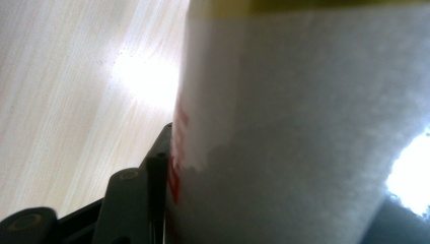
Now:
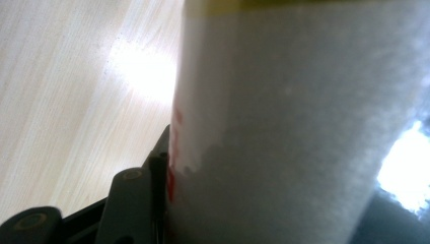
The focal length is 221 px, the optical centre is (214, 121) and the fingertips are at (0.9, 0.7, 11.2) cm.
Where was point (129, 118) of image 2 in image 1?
[133, 130]
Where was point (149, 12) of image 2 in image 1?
[151, 26]
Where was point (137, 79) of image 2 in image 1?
[141, 91]
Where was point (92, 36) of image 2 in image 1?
[96, 53]
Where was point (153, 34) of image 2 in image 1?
[155, 46]
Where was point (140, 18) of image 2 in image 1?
[142, 33]
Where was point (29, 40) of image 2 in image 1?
[34, 62]
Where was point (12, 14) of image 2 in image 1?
[17, 39]
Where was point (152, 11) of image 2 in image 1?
[153, 25]
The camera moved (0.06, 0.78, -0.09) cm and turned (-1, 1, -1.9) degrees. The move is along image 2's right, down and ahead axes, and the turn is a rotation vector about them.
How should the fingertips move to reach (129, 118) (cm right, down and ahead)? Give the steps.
In image 1: (133, 130)
Lens distortion: small
Without the rotation = (133, 130) rotated by (1, -1, 1.9) degrees = (128, 123)
Disparity in y = 123 - 118 = 5 px, too small to triangulate
Estimated depth ~ 31.2 cm
Right of the camera = (x - centre x) * depth / focal length = (129 - 214) * 31.2 / 221 = -12.0 cm
Down from the camera = (y - centre y) * depth / focal length = (118 - 121) * 31.2 / 221 = -0.4 cm
Offset = (right, down, depth) - fingertips = (-12.0, -0.4, 31.2) - (0.9, 0.7, 11.2) = (-12.9, -1.1, 20.0) cm
Between the fingers? no
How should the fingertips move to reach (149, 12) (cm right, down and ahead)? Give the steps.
In image 1: (151, 26)
Lens distortion: small
Without the rotation = (151, 26) rotated by (1, -1, 1.9) degrees = (150, 19)
Disparity in y = 19 - 12 = 7 px, too small to triangulate
Estimated depth ~ 26.0 cm
Right of the camera = (x - centre x) * depth / focal length = (149 - 214) * 26.0 / 221 = -7.6 cm
Down from the camera = (y - centre y) * depth / focal length = (12 - 121) * 26.0 / 221 = -12.8 cm
Offset = (right, down, depth) - fingertips = (-7.6, -12.8, 26.0) - (0.9, 0.7, 11.2) = (-8.5, -13.5, 14.8) cm
Between the fingers? no
